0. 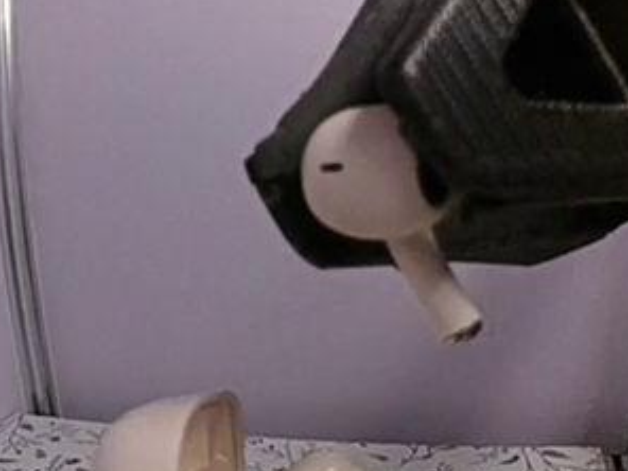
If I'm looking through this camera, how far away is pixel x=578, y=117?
0.081 meters or so.
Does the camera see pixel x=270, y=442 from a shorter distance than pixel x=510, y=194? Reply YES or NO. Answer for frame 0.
NO.
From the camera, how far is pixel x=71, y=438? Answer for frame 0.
Estimated at 0.788 meters.
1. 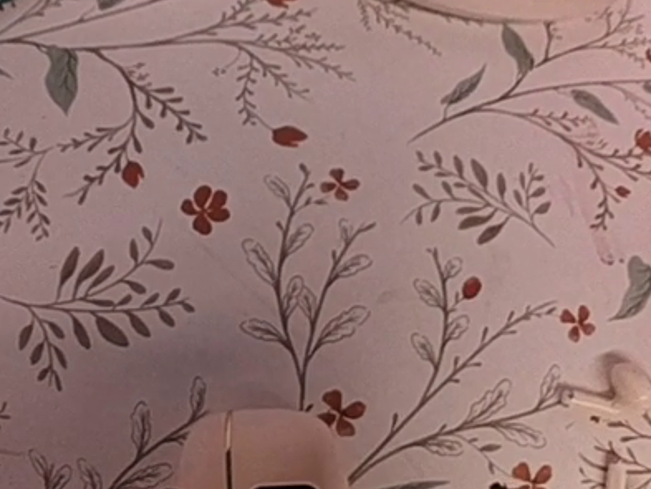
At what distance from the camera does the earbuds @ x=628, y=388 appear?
The camera is 0.153 meters from the earbuds @ x=628, y=388.
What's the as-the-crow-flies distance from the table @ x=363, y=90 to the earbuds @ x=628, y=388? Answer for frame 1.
They're about 0.140 meters apart.
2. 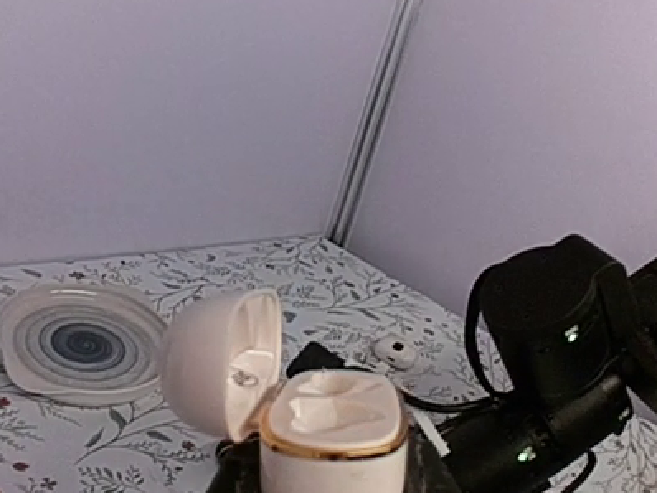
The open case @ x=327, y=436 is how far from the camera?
About 0.073 meters from the camera.
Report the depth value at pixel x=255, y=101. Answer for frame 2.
The camera is 0.790 meters from pixel x=255, y=101.
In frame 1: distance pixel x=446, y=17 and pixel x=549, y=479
Roughly 0.183 meters.
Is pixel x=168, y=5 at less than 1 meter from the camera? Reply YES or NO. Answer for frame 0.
YES.
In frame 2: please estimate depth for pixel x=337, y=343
Its depth is about 0.695 meters.
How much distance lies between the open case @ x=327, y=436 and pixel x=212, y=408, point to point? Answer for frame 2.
They're about 0.018 meters apart.
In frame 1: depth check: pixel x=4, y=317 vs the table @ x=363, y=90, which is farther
My answer is the table @ x=363, y=90.
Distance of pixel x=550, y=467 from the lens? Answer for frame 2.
Depth: 0.271 meters.
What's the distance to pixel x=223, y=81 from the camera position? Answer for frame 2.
Roughly 0.733 meters from the viewpoint.
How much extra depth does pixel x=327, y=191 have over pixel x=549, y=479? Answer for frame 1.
Pixel x=327, y=191 is farther by 0.036 meters.
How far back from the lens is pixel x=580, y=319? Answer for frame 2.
Looks like 0.234 meters.
